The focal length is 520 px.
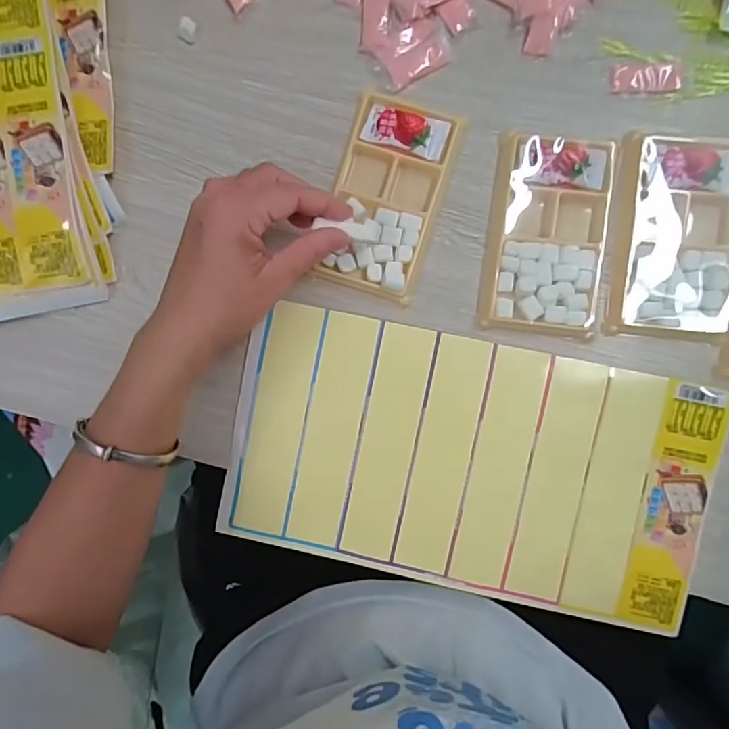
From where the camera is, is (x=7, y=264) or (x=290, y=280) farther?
(x=7, y=264)

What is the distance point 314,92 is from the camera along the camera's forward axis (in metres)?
0.380

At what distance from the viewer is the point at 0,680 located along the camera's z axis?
24.3 centimetres

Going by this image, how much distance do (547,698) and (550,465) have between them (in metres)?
0.148

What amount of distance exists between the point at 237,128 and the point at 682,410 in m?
0.373

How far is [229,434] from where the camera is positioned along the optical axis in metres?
0.386

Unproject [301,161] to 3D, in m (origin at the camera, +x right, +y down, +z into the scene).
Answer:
(-0.046, -0.147, 0.379)

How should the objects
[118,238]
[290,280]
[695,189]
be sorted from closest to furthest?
[290,280]
[695,189]
[118,238]

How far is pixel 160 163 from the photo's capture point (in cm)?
38.3

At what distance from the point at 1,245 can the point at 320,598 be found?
1.109 feet

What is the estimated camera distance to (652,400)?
35.6 cm

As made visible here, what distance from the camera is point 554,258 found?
1.159ft

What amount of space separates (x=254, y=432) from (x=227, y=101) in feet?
0.802

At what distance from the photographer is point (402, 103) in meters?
0.366

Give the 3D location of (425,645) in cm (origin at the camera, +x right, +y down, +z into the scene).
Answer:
(3.9, 18.2, 33.7)

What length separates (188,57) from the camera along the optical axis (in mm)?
382

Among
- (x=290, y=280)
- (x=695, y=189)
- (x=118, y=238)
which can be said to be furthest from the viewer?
(x=118, y=238)

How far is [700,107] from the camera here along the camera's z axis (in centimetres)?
35.6

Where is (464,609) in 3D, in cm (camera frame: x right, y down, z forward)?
(6.8, 16.8, 35.7)

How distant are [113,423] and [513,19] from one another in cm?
37.4

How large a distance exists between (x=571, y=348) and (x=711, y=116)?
0.185 m

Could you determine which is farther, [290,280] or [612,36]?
[612,36]
